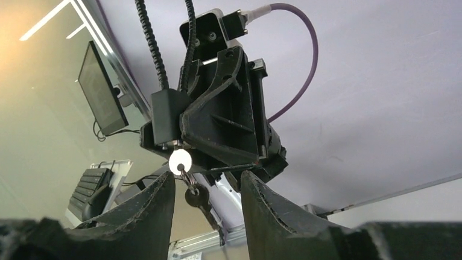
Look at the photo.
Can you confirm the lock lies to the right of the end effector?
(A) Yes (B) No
(B)
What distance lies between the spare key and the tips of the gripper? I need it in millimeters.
14 mm.
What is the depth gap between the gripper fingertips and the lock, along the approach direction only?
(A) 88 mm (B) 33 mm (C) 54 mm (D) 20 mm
(D)
